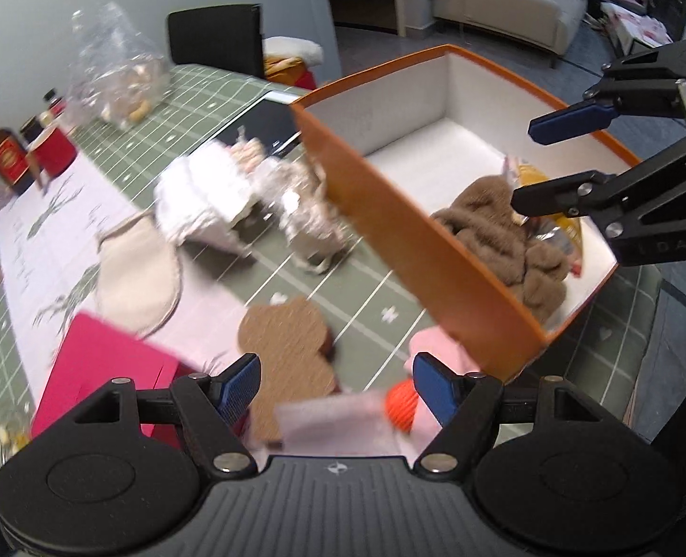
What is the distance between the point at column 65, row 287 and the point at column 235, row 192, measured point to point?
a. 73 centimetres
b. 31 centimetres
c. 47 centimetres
b

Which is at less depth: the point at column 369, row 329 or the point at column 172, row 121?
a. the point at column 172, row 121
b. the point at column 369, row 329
b

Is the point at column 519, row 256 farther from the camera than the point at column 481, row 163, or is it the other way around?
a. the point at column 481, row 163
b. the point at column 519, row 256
a

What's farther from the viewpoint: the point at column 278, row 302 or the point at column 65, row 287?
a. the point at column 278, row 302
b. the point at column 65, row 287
b

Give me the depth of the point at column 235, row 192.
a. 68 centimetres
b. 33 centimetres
b

